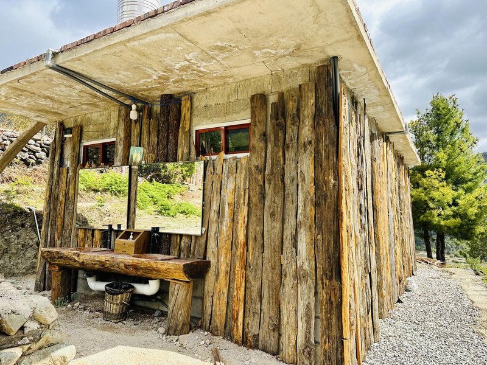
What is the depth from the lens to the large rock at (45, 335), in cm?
272.5
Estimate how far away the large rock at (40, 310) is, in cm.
271.5
